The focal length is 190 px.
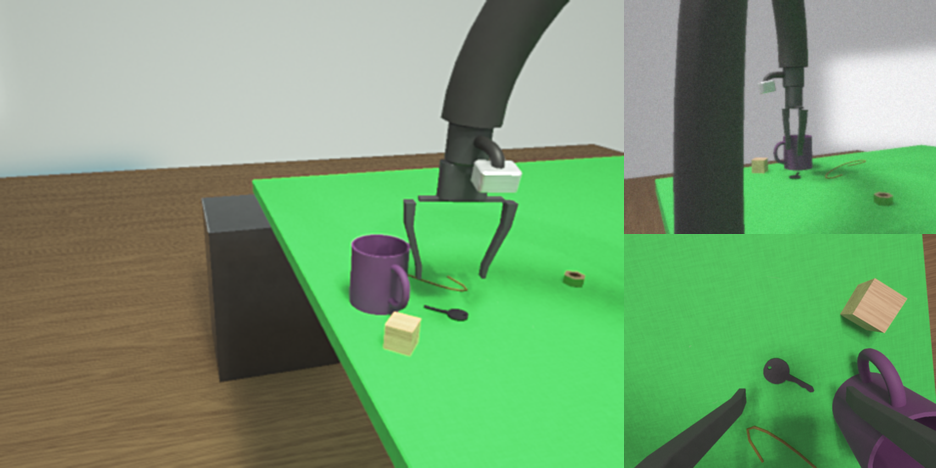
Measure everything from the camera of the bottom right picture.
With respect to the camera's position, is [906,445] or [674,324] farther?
[674,324]

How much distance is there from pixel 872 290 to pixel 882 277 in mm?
43

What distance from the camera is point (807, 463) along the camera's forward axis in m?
0.215

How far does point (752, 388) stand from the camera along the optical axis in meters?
0.197

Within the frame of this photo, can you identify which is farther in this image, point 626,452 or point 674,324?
point 626,452

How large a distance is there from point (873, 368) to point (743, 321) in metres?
0.141

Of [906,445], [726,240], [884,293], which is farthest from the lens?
[726,240]

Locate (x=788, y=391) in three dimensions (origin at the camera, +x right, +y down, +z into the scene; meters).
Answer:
(0.009, 0.043, 0.198)

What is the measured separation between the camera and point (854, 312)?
152mm

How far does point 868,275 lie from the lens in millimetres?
177

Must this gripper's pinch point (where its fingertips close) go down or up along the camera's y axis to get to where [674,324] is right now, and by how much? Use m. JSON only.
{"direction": "up", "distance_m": 0.059}

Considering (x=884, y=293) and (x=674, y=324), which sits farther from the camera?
(x=674, y=324)

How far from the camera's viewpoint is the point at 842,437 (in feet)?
0.687

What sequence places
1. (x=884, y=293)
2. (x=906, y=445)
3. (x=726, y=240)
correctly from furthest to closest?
(x=726, y=240)
(x=884, y=293)
(x=906, y=445)

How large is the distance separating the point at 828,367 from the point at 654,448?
213 mm

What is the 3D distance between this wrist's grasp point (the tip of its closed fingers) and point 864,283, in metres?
0.113

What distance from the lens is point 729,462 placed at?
0.214 metres

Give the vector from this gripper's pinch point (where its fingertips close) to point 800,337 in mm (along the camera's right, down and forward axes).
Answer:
(9, -46, 47)

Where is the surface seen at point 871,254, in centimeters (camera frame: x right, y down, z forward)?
(8.6, -9.0, 17.4)

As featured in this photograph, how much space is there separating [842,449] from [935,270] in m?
1.331

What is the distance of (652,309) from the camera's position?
0.593ft

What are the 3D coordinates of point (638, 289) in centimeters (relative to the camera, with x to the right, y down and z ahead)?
(-13.5, -5.9, 17.7)

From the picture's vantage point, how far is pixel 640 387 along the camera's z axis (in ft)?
0.641

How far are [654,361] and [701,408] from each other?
6.8 centimetres

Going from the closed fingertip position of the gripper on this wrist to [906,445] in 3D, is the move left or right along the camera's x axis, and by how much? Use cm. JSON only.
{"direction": "right", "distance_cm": 4.8}

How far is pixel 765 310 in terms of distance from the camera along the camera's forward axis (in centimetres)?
18.2

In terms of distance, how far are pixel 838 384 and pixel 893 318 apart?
8.2 cm
